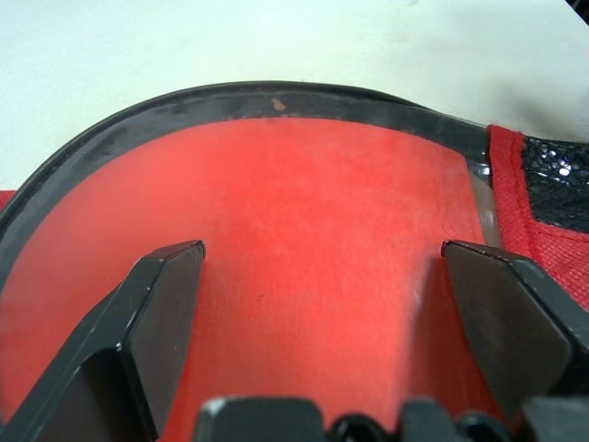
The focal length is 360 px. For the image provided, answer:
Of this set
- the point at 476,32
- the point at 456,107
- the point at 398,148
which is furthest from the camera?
the point at 476,32

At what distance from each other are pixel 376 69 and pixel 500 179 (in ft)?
0.34

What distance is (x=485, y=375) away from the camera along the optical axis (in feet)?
0.26

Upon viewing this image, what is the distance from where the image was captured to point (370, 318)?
96 millimetres

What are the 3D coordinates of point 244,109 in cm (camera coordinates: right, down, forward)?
(-2.1, -4.8, 14.9)

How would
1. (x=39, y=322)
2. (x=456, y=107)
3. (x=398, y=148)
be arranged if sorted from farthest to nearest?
(x=456, y=107) → (x=398, y=148) → (x=39, y=322)

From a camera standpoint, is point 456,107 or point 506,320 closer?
point 506,320

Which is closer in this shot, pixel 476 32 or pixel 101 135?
pixel 101 135

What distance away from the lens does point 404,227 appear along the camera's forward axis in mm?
113

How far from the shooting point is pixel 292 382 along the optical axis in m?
0.09

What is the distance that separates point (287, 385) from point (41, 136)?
16.1 centimetres

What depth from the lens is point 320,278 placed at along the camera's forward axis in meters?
0.10

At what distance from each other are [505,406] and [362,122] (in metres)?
0.11

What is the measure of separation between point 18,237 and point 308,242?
0.09 metres

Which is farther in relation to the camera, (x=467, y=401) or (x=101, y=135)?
(x=101, y=135)

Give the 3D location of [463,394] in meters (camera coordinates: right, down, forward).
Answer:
(0.039, 0.039, 0.083)

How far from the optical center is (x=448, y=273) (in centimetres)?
10.3

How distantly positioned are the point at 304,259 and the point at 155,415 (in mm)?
56

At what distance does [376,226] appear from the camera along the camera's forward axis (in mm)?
114

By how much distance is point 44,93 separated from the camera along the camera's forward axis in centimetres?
19.0

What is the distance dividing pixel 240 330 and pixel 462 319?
5.8 centimetres

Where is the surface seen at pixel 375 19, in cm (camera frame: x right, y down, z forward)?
(5.3, -13.4, 23.2)

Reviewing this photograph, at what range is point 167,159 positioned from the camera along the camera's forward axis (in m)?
0.13
